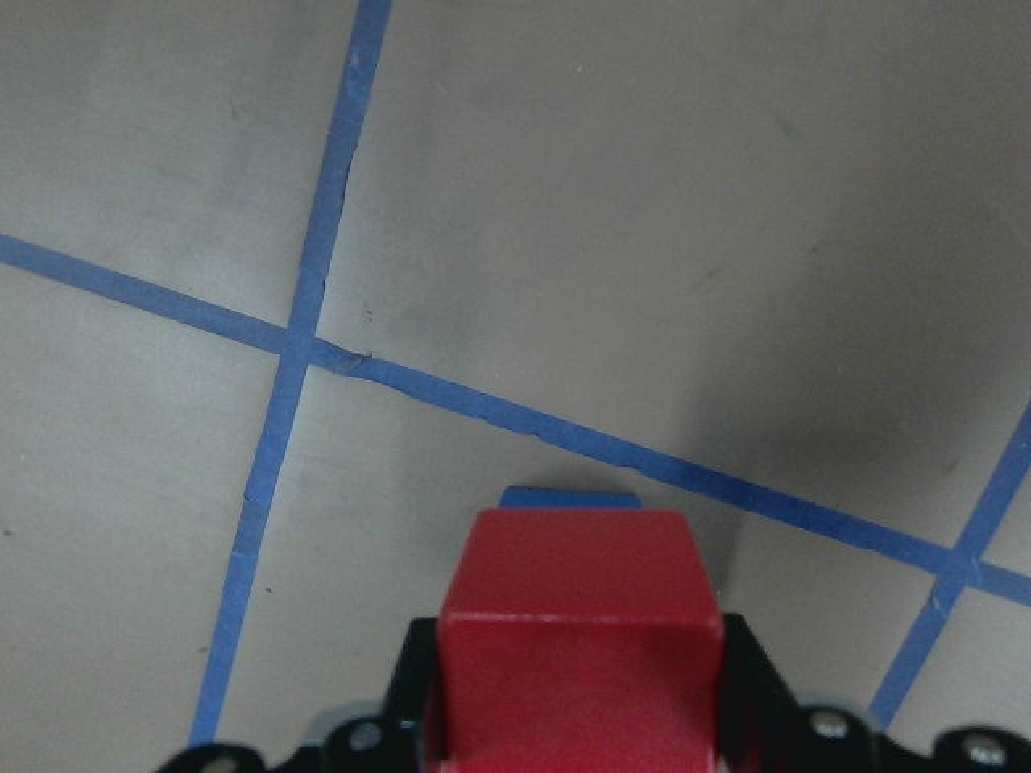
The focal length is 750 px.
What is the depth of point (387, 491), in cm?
26.8
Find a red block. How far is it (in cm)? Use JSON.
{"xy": [582, 627], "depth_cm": 13.1}
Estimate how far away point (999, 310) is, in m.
0.232
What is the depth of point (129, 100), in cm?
24.3
